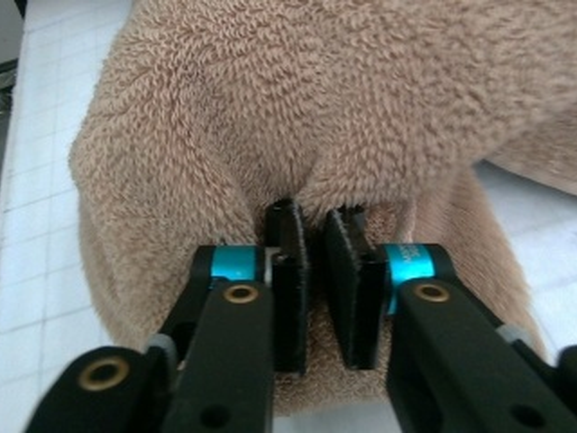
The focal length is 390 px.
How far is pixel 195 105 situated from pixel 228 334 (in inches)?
2.29

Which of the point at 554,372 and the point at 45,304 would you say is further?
the point at 45,304

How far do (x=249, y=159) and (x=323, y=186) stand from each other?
0.020m

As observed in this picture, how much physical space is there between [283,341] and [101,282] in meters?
0.060

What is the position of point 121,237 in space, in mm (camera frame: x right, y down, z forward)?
(-42, 5, 96)

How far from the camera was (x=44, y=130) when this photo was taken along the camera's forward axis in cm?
19.2

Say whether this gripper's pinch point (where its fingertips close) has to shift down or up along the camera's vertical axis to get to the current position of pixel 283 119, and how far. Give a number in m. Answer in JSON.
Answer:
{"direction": "up", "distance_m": 0.030}

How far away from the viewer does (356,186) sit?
9.6 centimetres

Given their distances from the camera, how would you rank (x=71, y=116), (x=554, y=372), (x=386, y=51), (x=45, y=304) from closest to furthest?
(x=554, y=372) < (x=386, y=51) < (x=45, y=304) < (x=71, y=116)

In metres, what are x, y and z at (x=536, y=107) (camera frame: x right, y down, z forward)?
(0.069, -0.031, 0.113)

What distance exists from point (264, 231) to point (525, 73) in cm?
8.5

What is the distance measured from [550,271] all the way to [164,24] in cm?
13.5

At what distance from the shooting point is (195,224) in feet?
0.308

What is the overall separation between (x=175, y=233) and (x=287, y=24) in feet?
0.188

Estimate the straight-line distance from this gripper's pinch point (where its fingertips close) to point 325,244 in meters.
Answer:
0.016

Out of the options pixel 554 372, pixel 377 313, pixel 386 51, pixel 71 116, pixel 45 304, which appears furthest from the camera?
pixel 71 116

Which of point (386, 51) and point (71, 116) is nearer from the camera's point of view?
point (386, 51)

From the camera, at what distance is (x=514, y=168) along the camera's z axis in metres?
0.144

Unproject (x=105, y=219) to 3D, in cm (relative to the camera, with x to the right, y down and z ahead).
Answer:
(-4.6, 0.1, 9.7)

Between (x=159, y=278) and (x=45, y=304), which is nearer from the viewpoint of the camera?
(x=159, y=278)

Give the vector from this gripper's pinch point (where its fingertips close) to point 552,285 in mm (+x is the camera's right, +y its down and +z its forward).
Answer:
(79, 15, 12)

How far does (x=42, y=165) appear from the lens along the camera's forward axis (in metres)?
0.181

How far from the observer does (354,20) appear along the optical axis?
92 mm

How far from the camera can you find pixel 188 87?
9.4cm

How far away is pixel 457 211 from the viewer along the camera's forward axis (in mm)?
118

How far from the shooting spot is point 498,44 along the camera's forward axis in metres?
0.111

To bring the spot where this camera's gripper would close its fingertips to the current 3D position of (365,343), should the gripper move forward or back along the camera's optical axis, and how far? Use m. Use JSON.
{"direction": "back", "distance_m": 0.030}
